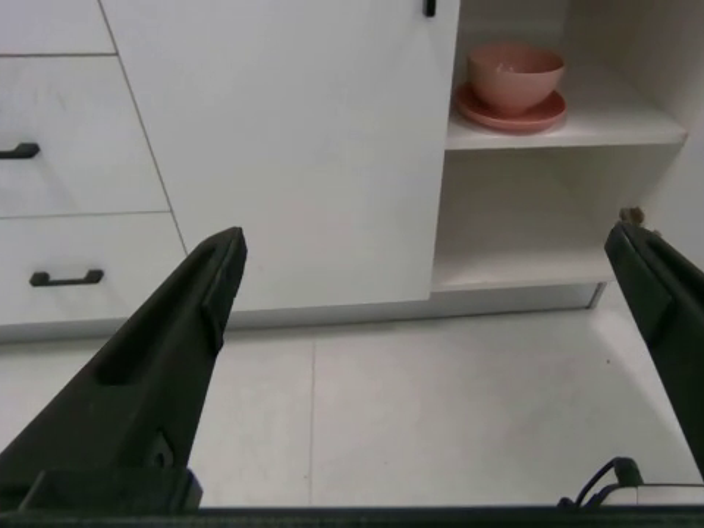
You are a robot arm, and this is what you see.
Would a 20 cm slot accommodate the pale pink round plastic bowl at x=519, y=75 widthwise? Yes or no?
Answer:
yes
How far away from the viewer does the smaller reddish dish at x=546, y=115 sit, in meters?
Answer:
0.700 m
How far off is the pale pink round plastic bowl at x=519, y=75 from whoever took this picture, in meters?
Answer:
0.660 m
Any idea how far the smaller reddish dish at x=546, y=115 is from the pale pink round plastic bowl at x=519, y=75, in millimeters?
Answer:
75 mm
